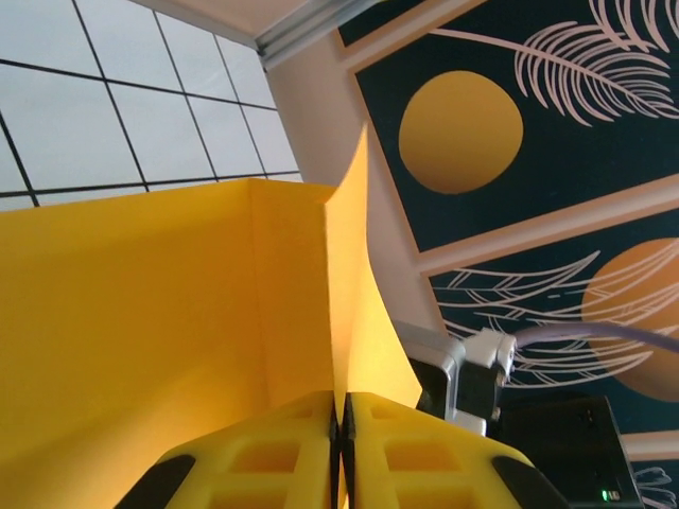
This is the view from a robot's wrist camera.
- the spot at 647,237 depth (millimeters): 562
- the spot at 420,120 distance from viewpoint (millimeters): 647
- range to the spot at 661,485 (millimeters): 618
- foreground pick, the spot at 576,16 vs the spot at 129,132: spot at 129,132
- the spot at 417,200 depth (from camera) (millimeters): 673
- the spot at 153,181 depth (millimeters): 394
